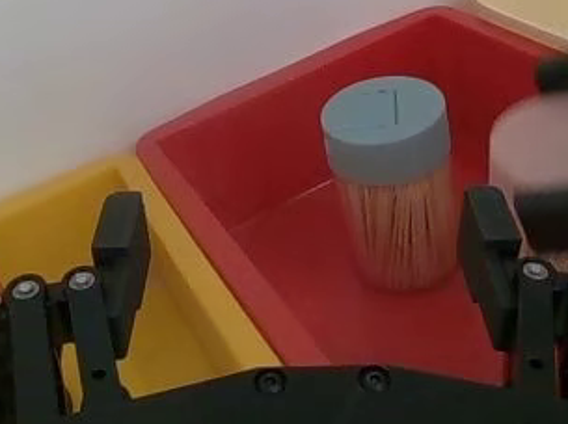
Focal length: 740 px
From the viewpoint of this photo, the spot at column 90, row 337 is 0.145 metres away.
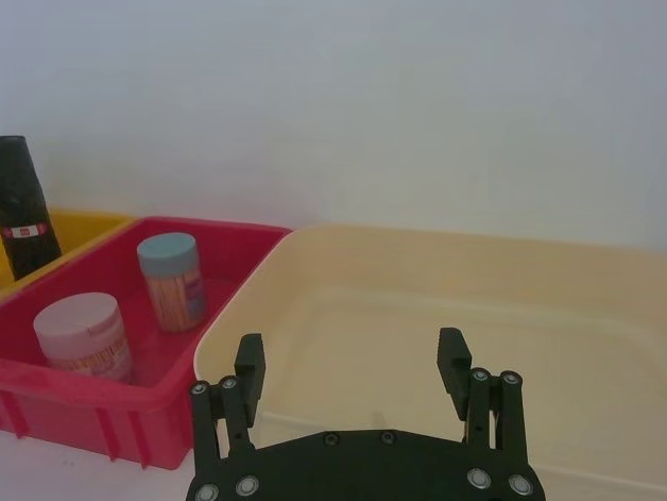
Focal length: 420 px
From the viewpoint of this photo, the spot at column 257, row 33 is 0.374 metres away.
